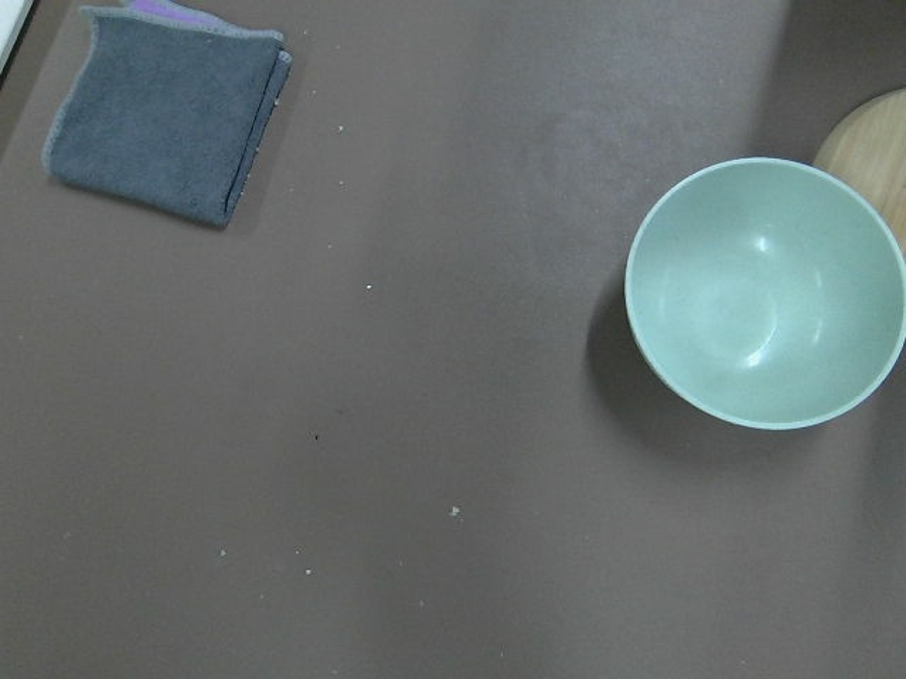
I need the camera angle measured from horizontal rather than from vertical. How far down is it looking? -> approx. 81 deg
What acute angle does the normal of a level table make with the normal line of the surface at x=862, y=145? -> approx. 1 deg
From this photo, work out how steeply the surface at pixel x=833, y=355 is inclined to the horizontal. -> approx. 55 deg
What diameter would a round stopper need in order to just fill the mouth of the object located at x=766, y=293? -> approx. 13 cm
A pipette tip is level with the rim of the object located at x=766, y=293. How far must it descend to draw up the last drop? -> approx. 5 cm
